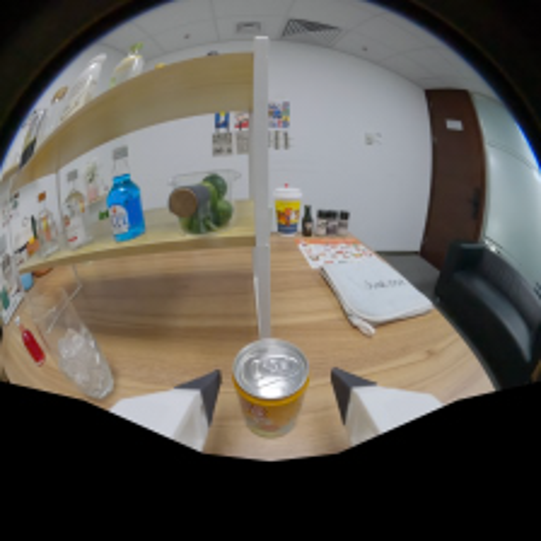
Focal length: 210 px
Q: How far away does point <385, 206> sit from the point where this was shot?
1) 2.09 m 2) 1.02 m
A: 1
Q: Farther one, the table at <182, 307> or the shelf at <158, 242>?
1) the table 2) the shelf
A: 1
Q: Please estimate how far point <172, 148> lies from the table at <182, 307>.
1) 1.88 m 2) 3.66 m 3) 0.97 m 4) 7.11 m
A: 1
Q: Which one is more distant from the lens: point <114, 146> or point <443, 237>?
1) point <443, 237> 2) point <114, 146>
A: 1
